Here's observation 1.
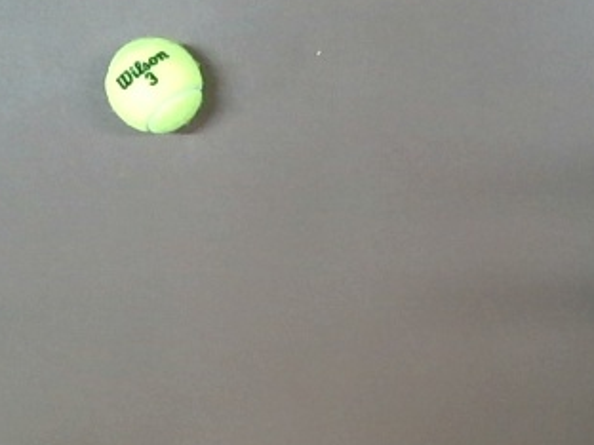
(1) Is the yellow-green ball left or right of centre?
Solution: left
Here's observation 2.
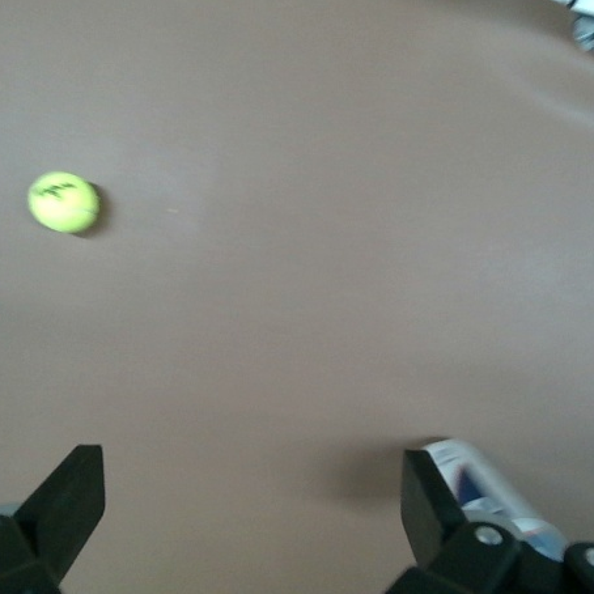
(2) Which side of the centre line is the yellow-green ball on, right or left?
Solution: left
